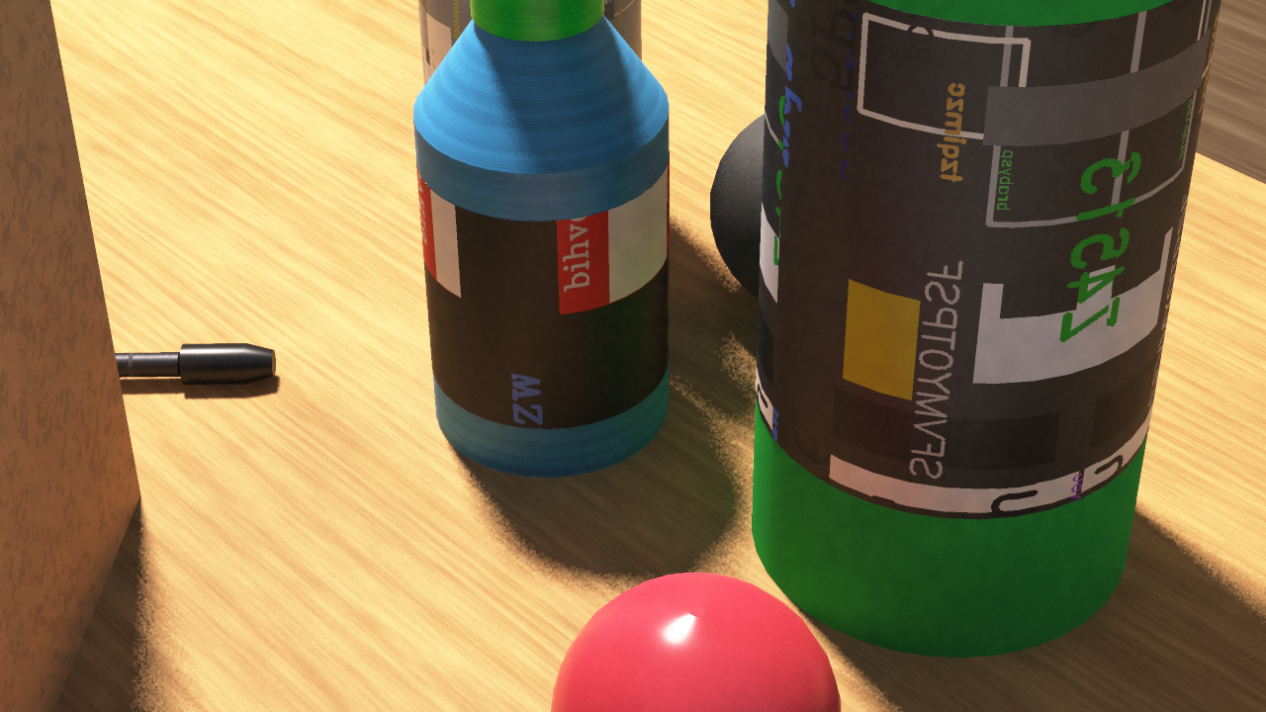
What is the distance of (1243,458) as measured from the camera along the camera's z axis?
1.754 feet

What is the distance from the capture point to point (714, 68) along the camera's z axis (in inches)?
27.35

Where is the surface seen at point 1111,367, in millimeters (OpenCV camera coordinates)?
(97, 2, 443)

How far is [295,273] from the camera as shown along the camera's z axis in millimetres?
603

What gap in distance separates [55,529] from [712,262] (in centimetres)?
21.1

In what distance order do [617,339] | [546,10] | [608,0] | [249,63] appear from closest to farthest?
[546,10] < [617,339] < [608,0] < [249,63]

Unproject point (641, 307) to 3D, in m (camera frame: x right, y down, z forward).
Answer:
(0.002, -0.012, 0.514)

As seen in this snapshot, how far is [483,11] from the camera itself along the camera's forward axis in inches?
18.82

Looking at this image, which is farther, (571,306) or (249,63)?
(249,63)

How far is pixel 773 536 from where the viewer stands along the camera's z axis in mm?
493

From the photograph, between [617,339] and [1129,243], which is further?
[617,339]

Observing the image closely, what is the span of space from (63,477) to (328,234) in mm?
165

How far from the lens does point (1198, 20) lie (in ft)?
1.33

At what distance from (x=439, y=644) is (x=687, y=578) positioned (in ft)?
0.28

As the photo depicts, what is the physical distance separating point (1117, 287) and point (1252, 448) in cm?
12.8

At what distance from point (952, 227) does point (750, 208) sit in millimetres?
144

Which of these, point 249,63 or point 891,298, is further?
point 249,63

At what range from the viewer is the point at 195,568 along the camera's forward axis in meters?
0.51

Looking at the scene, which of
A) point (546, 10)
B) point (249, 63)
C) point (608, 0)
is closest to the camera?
point (546, 10)

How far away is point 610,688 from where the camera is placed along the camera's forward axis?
1.327 ft

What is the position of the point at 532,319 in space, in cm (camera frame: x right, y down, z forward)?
(-2.3, -0.8, 50.3)

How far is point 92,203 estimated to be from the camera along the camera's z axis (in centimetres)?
63.3

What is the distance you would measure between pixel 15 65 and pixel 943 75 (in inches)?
7.13
